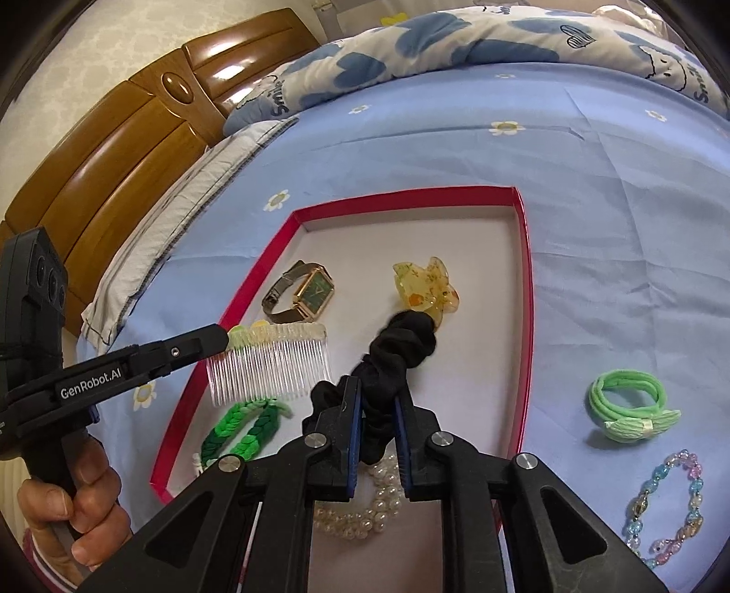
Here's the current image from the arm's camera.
Prompt: For the point at (487, 137) and the point at (361, 511), whose distance to the camera is larger?
Response: point at (487, 137)

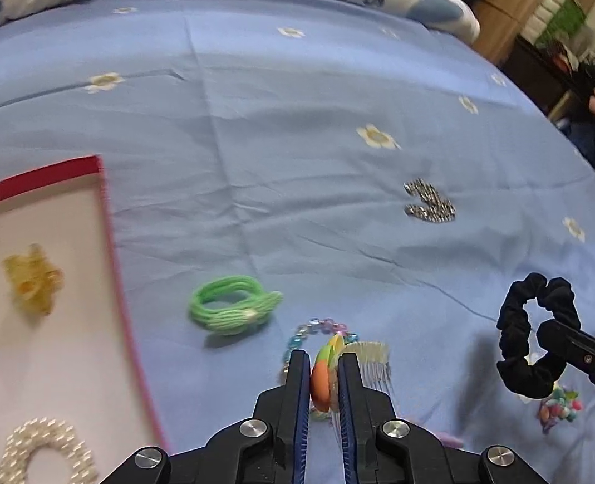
Prompt: For the point at (460, 302) and the point at (300, 187), whose distance to the camera is larger?
Response: point at (300, 187)

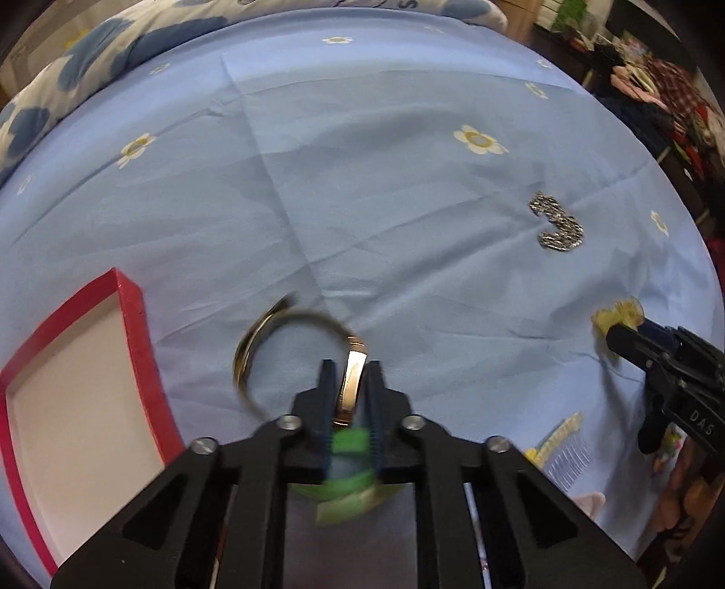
Prompt: For the point at (204, 332) and the point at (565, 200), whose distance to the camera is larger?
Response: point at (565, 200)

